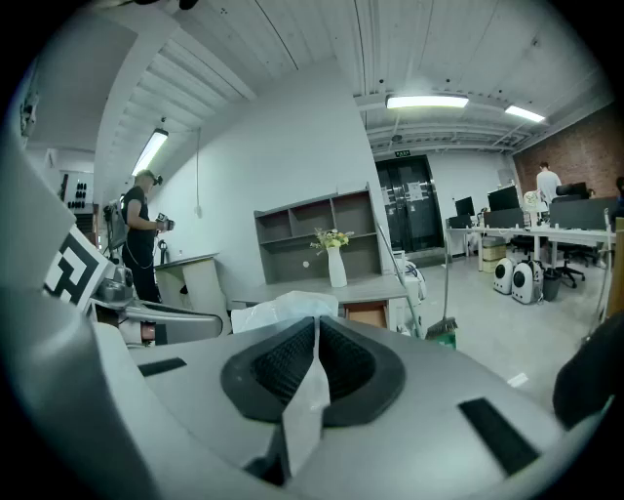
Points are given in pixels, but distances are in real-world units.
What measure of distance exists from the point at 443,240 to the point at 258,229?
4.042 m

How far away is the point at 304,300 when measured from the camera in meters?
0.114

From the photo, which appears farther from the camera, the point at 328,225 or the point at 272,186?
the point at 272,186

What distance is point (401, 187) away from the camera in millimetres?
3298

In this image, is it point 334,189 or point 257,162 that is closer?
point 334,189

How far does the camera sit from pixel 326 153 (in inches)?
40.78

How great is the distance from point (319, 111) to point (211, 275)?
1.726 metres

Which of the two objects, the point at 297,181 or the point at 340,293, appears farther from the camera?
the point at 297,181

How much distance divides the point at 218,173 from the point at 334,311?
6.291 ft

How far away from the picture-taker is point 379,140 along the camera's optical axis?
2490 millimetres

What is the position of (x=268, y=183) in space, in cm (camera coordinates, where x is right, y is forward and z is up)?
(-40.5, 120.7, 55.6)

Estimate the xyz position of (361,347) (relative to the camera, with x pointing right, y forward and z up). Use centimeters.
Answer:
(2.4, 6.5, -5.2)

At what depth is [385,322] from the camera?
61.1 centimetres

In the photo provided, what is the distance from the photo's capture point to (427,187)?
10.015ft

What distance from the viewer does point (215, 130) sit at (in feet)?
4.625

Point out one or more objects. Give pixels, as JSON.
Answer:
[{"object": "crumpled sheet", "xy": [277, 311]}]

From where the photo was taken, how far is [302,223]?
114.1cm

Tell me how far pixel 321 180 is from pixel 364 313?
0.950m
